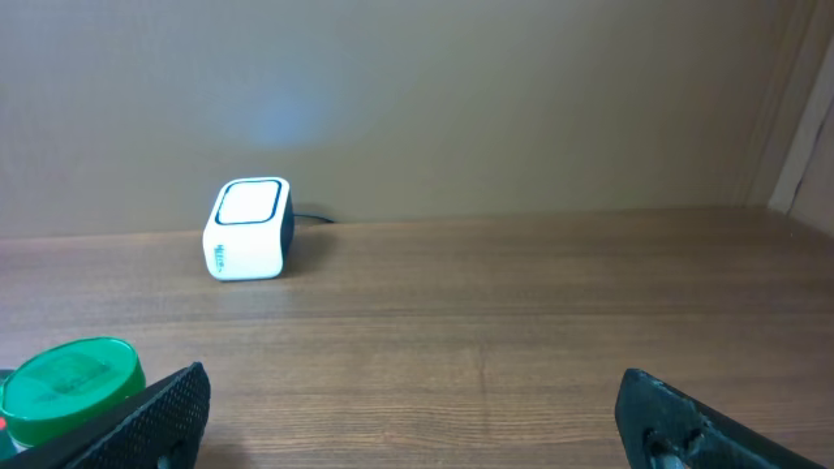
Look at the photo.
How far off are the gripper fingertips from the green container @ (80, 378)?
roughly 9.8 inches

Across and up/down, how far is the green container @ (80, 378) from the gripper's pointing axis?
7.7 inches left, 4.2 inches down

